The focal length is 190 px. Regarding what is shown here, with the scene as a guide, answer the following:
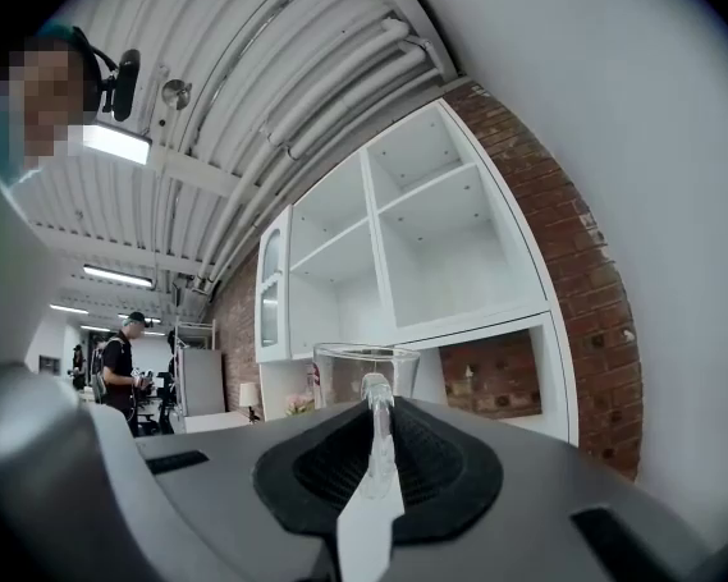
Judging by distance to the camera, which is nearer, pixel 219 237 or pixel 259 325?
pixel 259 325

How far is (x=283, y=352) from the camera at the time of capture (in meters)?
0.626

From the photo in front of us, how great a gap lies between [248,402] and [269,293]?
1.140 meters

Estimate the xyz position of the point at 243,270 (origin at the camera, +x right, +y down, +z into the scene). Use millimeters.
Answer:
(-1515, -270, 2266)

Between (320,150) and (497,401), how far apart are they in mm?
1645

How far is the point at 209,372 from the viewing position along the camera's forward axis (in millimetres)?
2127

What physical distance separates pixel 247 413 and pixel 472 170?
8.165 ft

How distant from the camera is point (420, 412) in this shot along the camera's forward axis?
83 millimetres

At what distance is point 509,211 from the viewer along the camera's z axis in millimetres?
282

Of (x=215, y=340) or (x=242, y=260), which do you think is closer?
(x=242, y=260)

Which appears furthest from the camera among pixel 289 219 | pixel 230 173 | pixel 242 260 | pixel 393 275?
pixel 242 260

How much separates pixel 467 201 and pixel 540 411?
2.071 feet

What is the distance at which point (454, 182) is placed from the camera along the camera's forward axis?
385 millimetres

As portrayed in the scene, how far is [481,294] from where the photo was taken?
49.8 centimetres

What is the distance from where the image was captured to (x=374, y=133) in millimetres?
1120

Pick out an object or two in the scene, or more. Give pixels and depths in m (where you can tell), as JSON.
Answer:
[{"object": "handle", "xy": [376, 413], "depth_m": 0.096}, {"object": "person", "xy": [120, 363]}, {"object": "cup", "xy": [364, 367], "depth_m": 0.115}]

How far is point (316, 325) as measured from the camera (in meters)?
0.748

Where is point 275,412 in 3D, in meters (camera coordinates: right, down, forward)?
(-0.410, 0.540, 0.750)
